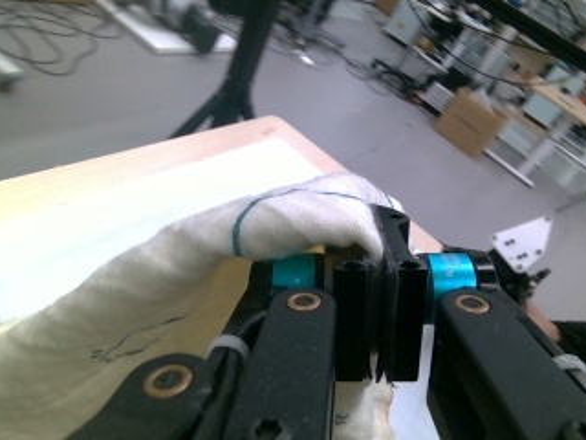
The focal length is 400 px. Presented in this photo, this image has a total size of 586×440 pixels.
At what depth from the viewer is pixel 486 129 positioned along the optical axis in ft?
9.37

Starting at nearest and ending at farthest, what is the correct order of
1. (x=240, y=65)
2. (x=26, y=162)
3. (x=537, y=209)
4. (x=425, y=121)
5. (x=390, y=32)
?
(x=26, y=162) → (x=240, y=65) → (x=537, y=209) → (x=425, y=121) → (x=390, y=32)

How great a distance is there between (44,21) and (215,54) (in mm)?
825

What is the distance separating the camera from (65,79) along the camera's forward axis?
1.64 metres

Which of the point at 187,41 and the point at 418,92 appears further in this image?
the point at 418,92

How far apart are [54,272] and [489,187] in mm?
2902

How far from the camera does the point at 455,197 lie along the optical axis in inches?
94.93

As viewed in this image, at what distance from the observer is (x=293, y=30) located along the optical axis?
3370 millimetres

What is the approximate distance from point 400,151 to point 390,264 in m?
2.62

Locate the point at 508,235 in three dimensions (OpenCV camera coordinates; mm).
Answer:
(249, 18, 440)

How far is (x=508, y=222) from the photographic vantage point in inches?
97.15

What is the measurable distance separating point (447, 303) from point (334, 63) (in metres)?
3.46

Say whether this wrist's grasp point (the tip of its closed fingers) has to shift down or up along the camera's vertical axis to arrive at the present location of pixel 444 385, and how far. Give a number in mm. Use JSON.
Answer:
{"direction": "down", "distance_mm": 24}

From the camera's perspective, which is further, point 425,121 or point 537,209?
point 425,121

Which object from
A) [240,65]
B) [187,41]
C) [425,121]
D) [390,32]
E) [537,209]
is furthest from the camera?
[390,32]

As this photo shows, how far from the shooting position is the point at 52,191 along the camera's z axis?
462 millimetres

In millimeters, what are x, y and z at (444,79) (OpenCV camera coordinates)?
(1350, -1251, 3440)

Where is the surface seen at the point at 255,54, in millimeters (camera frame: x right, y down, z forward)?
(-136, -613, 1481)

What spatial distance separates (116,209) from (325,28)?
149.76 inches

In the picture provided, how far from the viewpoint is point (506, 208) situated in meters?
2.61

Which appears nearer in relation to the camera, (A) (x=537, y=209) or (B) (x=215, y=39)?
(B) (x=215, y=39)

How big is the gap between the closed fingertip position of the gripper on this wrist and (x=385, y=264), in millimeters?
28

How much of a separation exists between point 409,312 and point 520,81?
4.30 m

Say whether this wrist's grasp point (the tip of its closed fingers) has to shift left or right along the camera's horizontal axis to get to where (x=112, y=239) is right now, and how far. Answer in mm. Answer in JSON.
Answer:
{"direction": "left", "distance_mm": 213}

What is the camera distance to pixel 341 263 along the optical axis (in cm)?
8.2

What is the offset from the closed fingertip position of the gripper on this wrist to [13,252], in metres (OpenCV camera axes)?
(-0.281, 0.023, 0.282)

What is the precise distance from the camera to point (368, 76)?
3.41 meters
